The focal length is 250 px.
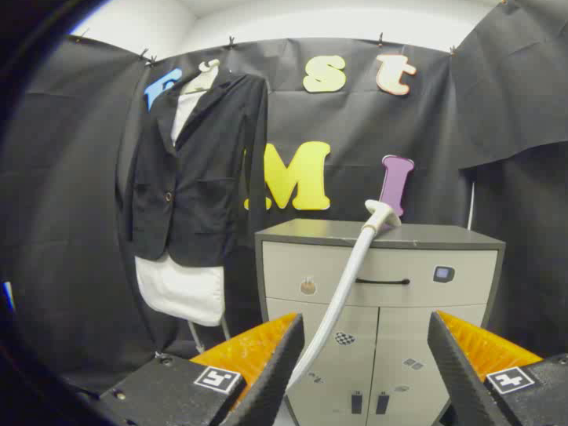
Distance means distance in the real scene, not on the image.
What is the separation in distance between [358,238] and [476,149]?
0.653 metres

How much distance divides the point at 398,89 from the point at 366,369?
47.78 inches

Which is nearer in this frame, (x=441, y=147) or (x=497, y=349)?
(x=497, y=349)

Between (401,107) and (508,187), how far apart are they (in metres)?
0.617

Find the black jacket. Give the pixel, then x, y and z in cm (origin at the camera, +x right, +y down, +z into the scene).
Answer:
(195,167), at (-24.8, -13.5, 64.5)

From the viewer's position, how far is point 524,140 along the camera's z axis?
1.339 ft

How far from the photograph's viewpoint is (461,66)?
706 millimetres

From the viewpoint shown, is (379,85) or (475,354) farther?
(379,85)

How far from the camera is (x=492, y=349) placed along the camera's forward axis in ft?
0.221

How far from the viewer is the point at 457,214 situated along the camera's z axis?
83.0 centimetres

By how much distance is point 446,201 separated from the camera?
2.837 feet

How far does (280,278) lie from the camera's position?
0.512 metres

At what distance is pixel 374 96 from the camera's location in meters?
0.958

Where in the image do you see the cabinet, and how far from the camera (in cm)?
(375, 300), 45.5 cm

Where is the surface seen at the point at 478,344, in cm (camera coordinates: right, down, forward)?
(8.3, 7.3, 7.5)

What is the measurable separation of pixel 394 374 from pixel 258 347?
578 millimetres

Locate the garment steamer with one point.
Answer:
[380,216]

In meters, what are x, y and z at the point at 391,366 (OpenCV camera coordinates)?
(0.219, 0.428, 0.457)

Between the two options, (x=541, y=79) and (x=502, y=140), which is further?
(x=502, y=140)

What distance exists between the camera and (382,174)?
0.974 m
